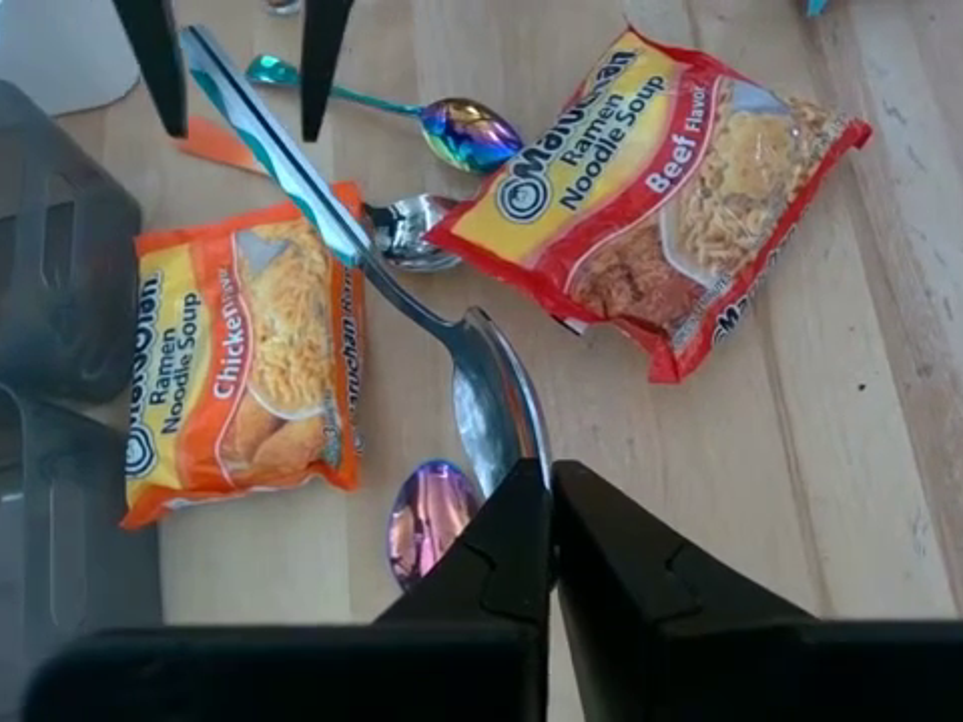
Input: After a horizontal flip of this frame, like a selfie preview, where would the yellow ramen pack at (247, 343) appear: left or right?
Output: right
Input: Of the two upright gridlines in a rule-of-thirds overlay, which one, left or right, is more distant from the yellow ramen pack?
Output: right
